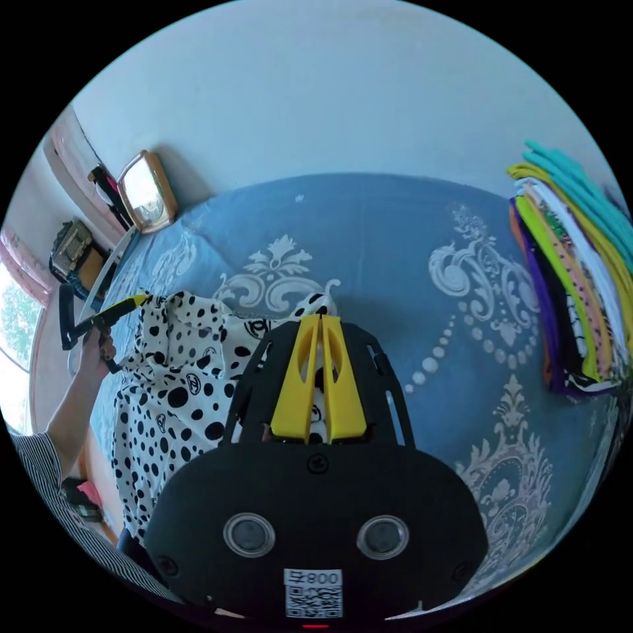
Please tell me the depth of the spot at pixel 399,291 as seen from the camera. The camera is 0.304 meters from the spot at pixel 399,291.
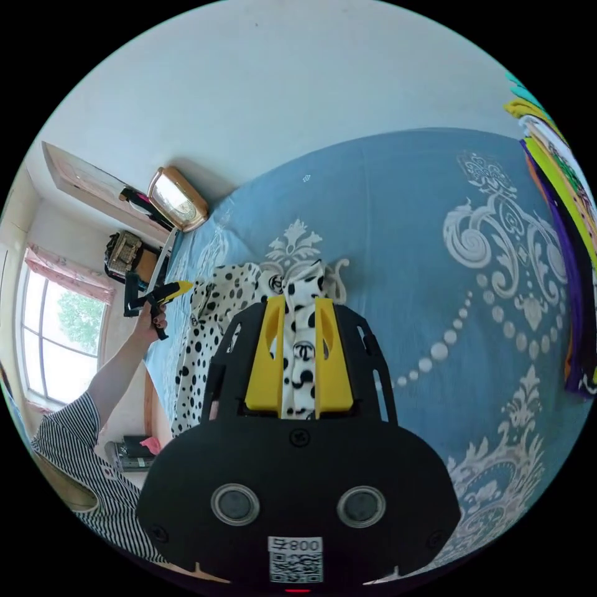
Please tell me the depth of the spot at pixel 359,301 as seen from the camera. The camera is 0.279 meters from the spot at pixel 359,301.
